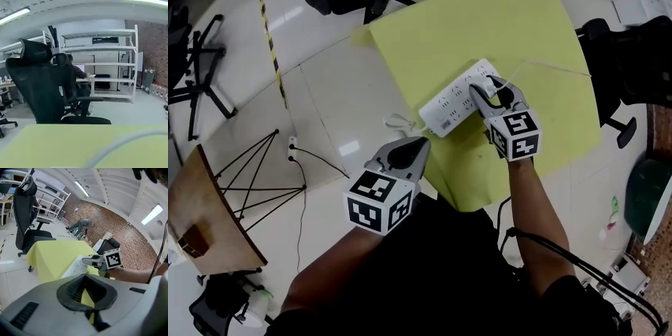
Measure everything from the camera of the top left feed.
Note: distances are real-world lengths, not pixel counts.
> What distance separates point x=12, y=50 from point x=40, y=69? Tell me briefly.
The estimated distance from point x=40, y=69 to point x=12, y=50 is 156.8 inches.
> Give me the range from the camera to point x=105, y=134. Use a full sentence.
Relative to the camera, point x=105, y=134 sits at a depth of 10.9 inches.
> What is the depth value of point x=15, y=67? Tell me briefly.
Point x=15, y=67 lies at roughly 24.0 inches from the camera.
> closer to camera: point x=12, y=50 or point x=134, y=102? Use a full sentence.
Between point x=12, y=50 and point x=134, y=102, the one closer to the camera is point x=134, y=102.
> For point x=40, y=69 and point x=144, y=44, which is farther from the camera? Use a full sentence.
Checking point x=40, y=69 against point x=144, y=44, the farther from the camera turns out to be point x=144, y=44.
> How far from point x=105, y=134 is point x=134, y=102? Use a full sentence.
Measured point to point, point x=134, y=102 and point x=105, y=134 are 132.0 inches apart.
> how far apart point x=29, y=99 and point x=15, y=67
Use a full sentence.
The actual distance between point x=29, y=99 and point x=15, y=67 is close to 8.1 inches.
